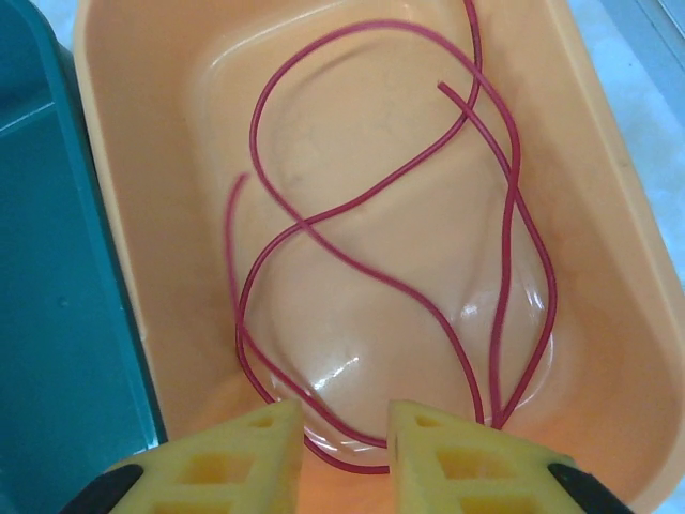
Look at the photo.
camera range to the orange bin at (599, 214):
13.2 cm
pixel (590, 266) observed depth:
14.6 cm
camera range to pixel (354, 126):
19.8 cm
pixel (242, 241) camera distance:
20.2 cm
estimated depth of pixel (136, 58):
17.8 cm
